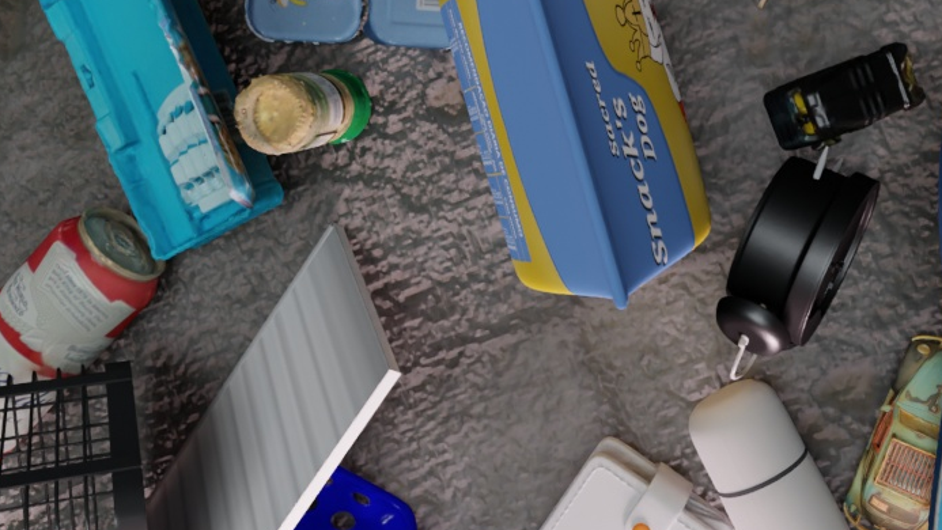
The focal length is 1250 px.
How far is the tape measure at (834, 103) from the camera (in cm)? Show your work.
Opposite edges: (771, 126), (915, 72)
Real span ≈ 7.6 cm
Span in pixels = √((915 - 771)² + (126 - 72)²) = 154 px
Distance from the camera = focal length · real span / span in pixels = 1250 · 7.6 / 154 = 61.7 cm
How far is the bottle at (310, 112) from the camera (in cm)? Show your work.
Opposite edges: (235, 123), (369, 96)
Real span ≈ 7.1 cm
Span in pixels = √((369 - 235)² + (123 - 96)²) = 137 px
Distance from the camera = focal length · real span / span in pixels = 1250 · 7.1 / 137 = 64.8 cm
